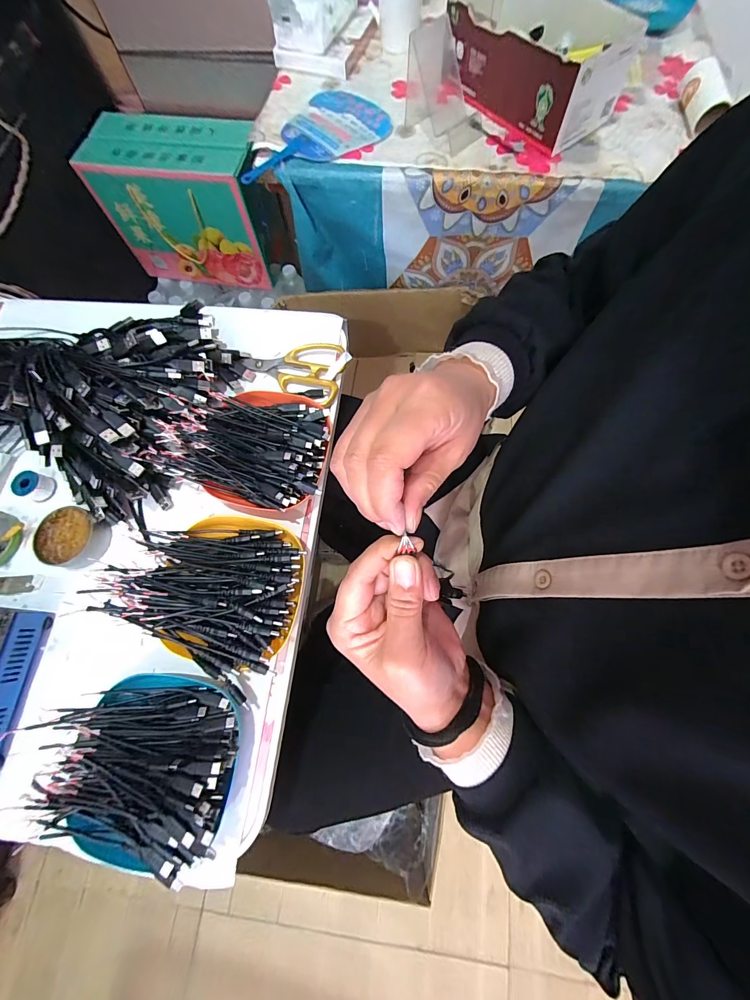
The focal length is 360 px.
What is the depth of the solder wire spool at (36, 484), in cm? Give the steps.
Edges: (11, 480), (55, 493)
Actual span ~ 5.3 cm
Span in the image = sqrt((55 - 11)**2 + (493 - 480)**2) = 46 px
Distance = focal length * actual span / span in the image = 360 * 5.3 / 46 = 41.5 cm
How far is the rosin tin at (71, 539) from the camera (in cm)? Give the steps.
Edges: (33, 536), (111, 536)
Actual span ~ 8.5 cm
Span in the image = 111 - 33 = 78 px
Distance = focal length * actual span / span in the image = 360 * 8.5 / 78 = 39.2 cm
